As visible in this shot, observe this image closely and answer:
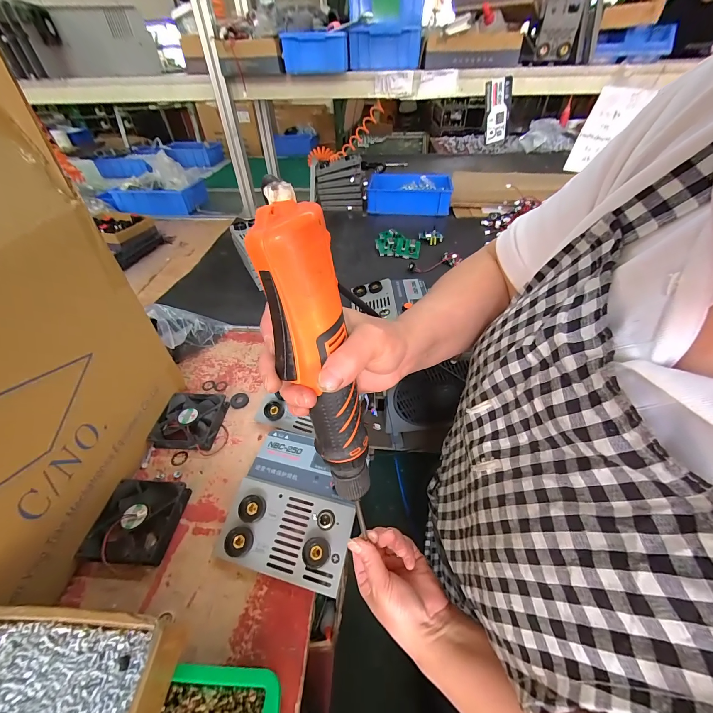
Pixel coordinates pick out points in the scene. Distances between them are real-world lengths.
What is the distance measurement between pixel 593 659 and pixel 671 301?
16.8 cm

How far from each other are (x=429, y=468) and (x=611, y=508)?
110.2 cm

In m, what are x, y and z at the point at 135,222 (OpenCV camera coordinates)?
(-0.751, -0.456, 1.064)

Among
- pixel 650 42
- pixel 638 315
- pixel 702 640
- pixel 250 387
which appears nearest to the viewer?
pixel 702 640

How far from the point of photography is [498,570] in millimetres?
196

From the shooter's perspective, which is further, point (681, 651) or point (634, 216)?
point (634, 216)

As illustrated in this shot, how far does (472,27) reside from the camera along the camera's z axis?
793 mm

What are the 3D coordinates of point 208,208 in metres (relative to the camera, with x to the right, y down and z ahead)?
(-0.592, -0.590, 1.248)

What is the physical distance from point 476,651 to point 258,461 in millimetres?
308

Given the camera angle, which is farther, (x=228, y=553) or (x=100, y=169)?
(x=100, y=169)

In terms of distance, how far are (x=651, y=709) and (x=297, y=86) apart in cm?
125.1

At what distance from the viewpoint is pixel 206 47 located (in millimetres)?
855

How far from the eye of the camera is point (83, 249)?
0.358m

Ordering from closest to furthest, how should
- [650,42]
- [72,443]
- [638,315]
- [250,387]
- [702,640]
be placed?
[702,640], [638,315], [72,443], [250,387], [650,42]

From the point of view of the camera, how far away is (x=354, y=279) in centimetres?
82.4

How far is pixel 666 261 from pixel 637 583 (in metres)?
0.149

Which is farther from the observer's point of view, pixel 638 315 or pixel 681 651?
pixel 638 315

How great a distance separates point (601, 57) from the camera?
33.35 inches

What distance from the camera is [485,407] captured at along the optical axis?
246mm

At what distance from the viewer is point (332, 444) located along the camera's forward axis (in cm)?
23.1

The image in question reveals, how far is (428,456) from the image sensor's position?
1191mm

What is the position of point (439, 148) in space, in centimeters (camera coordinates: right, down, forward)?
(63.8, -159.7, 240.1)

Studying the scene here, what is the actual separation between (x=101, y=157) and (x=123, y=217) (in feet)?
2.811
